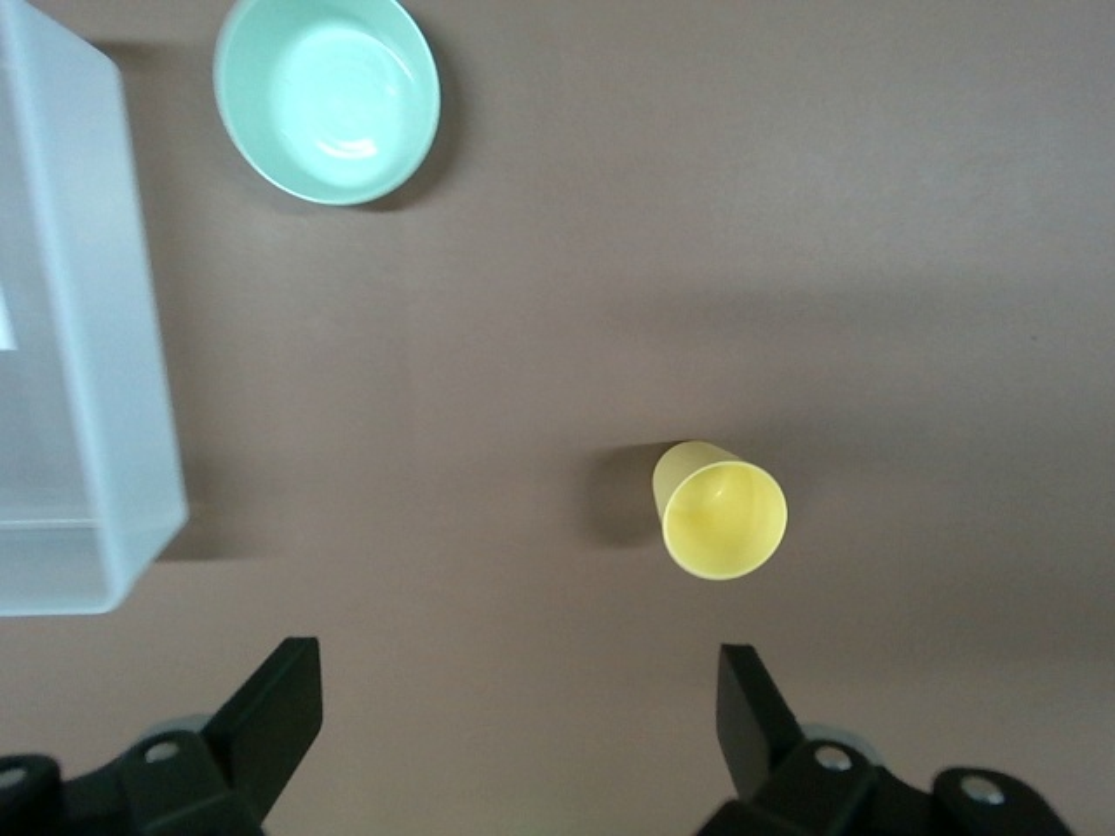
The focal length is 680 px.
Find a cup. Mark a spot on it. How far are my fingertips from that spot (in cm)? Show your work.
Where the fingertips would meet: pixel (520, 680), depth ≈ 16.4 cm
Cup: pixel (722, 505), depth ≈ 47.5 cm
Ahead = object depth - fingertip depth = 47.5 - 16.4 = 31.1 cm
Right of the fingertips ≈ 12.2 cm
Down from the fingertips ≈ -0.6 cm
Total distance = √(ahead² + right² + down²) = √(31.1² + 12.2² + (-0.6)²) = 33.4 cm
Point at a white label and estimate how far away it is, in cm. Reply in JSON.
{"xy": [6, 323], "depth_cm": 43.0}
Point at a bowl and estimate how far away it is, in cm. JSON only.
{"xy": [326, 87], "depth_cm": 40.7}
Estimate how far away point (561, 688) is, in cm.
52.4
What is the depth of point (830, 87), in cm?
42.7
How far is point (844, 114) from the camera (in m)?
0.431
